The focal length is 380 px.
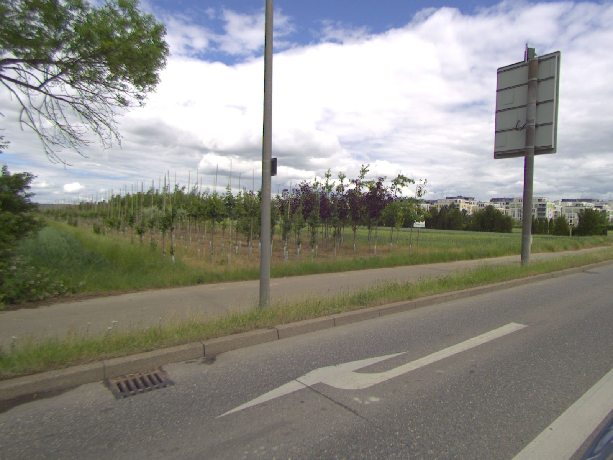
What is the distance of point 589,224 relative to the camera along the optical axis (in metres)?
58.7

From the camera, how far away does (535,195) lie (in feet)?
44.3

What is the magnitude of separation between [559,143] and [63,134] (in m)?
16.4

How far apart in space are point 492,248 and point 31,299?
984 inches

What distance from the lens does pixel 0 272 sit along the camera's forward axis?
28.3 ft

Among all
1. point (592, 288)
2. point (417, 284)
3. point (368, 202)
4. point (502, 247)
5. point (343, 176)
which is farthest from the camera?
point (343, 176)

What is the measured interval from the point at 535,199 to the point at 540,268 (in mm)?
3235

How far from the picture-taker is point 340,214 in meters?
27.0

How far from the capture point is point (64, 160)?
924 cm

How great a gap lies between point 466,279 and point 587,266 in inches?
287

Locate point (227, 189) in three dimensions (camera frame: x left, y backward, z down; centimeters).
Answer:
(342, -1676, -170)

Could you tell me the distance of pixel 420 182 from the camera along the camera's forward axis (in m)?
25.1

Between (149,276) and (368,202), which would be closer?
(149,276)

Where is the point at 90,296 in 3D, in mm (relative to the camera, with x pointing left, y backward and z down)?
(5262, -9528, 1552)

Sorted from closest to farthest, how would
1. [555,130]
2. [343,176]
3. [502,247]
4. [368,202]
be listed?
1. [555,130]
2. [368,202]
3. [502,247]
4. [343,176]

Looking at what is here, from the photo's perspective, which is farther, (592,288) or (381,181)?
(381,181)

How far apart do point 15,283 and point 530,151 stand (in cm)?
1562

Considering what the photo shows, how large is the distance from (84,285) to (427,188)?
20.9 metres

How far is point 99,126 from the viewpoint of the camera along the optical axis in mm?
9273

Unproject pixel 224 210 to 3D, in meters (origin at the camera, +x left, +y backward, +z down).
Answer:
(3.57, -16.85, -0.83)

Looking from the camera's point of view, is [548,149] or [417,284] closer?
[417,284]

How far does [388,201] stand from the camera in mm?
27233

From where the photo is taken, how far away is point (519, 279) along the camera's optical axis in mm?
9602
